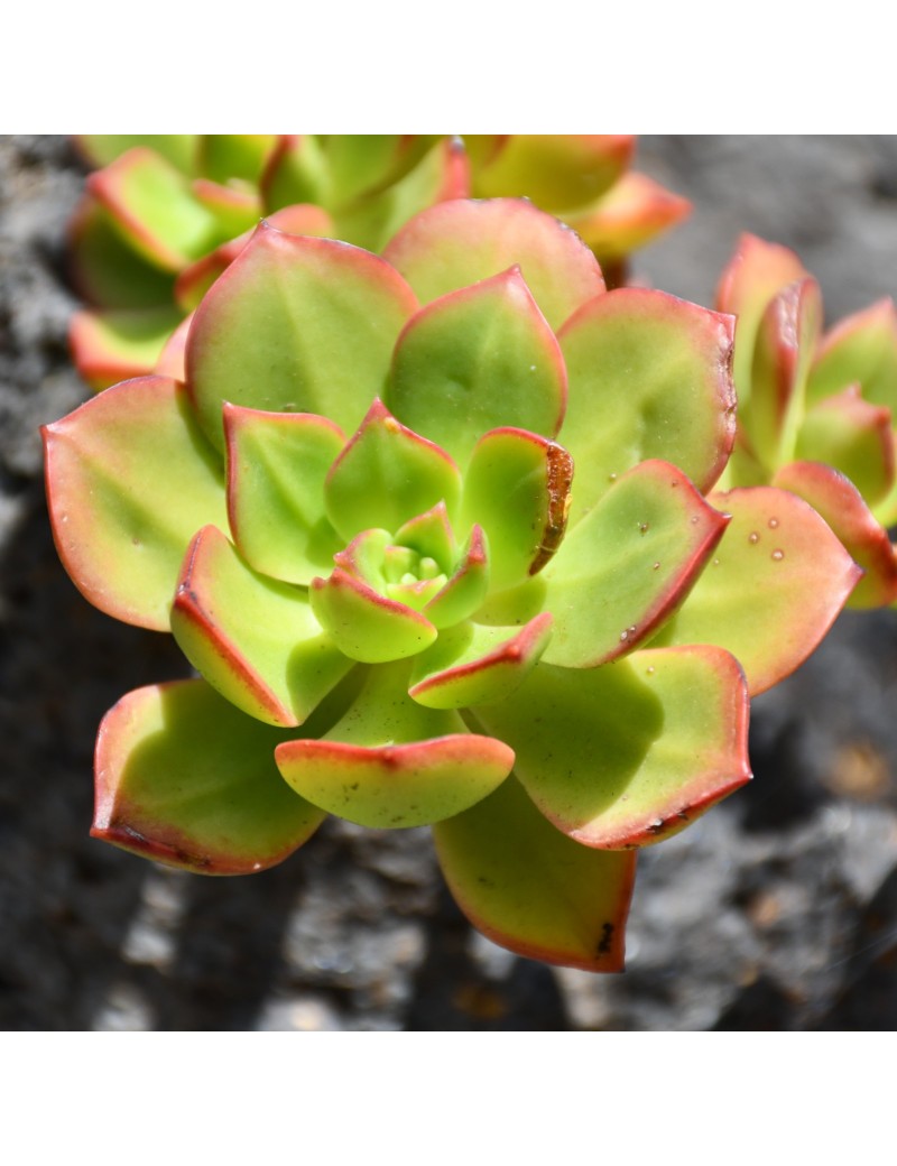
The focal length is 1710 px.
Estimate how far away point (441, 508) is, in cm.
19.8
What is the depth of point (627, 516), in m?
0.19
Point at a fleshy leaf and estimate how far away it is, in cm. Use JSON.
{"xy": [628, 742], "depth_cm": 18.8}
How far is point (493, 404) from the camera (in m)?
0.20
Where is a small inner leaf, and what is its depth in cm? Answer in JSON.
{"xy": [480, 368], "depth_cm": 19.7}
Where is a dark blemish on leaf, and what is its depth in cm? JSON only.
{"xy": [554, 503], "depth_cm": 18.9}
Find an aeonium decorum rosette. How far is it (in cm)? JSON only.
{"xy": [436, 566], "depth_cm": 20.2}
